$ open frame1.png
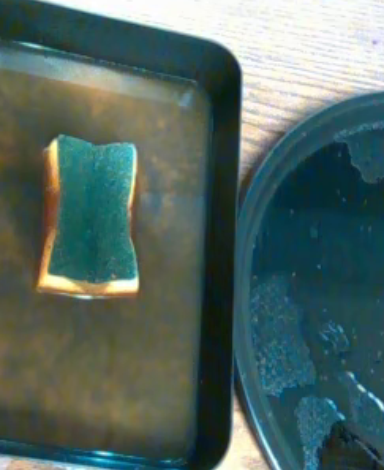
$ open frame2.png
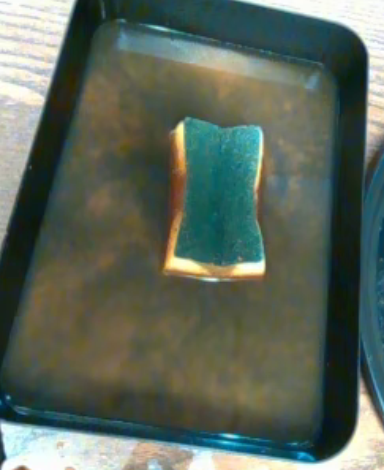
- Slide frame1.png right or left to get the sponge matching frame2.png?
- right
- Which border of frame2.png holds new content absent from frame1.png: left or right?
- left
